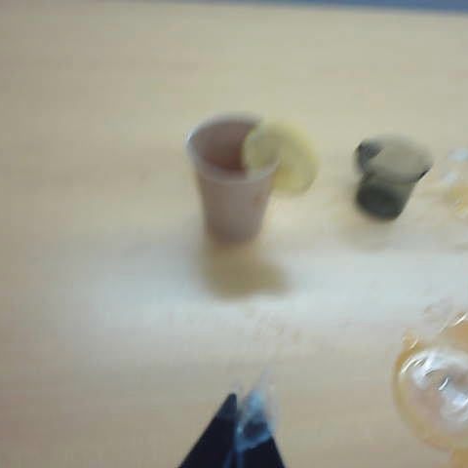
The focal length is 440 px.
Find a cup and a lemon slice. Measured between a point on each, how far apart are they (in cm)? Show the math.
Cup: at (233, 192), depth ≈ 32.9 cm
Lemon slice: at (274, 141), depth ≈ 32.0 cm
Difference across the image ≈ 4.7 cm
Depth difference = 32.9 - 32.0 = 0.9 cm
Total distance = sqrt(difference across the image^2 + depth difference^2) = sqrt(4.7^2 + 0.9^2) = 4.8 cm
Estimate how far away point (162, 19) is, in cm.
62.7
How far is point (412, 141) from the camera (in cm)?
51.4
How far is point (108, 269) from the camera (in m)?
0.361
